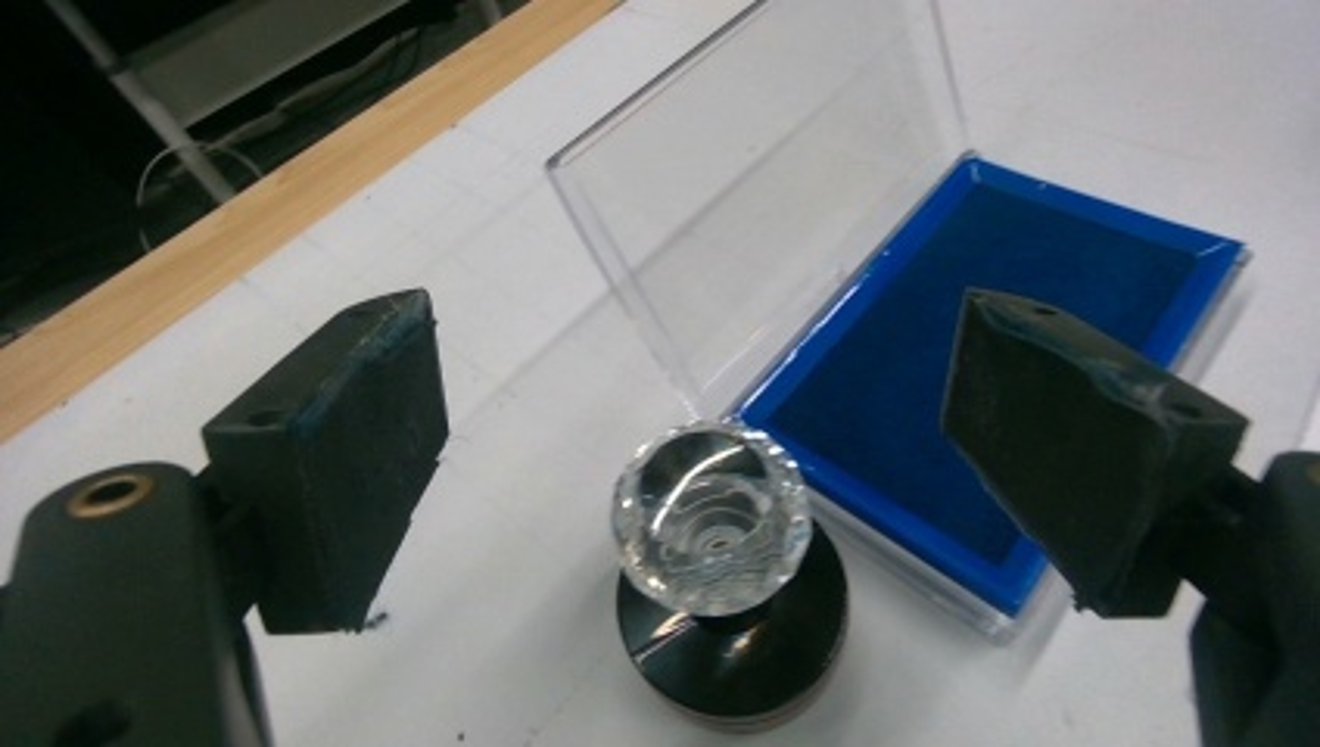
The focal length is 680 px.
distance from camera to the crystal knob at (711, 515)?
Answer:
Close to 11.4 cm.
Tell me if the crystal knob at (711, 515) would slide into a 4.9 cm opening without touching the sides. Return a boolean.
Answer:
True
